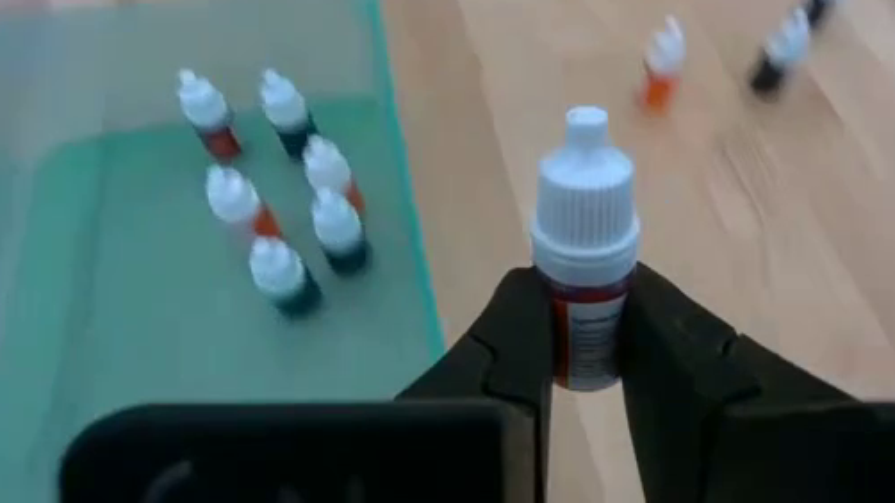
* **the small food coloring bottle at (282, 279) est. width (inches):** 0.7
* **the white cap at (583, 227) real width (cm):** 1.5
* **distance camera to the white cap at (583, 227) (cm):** 8.8
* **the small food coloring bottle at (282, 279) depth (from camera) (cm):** 21.9
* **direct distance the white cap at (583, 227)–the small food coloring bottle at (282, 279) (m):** 0.169
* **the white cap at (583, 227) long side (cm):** 2.8
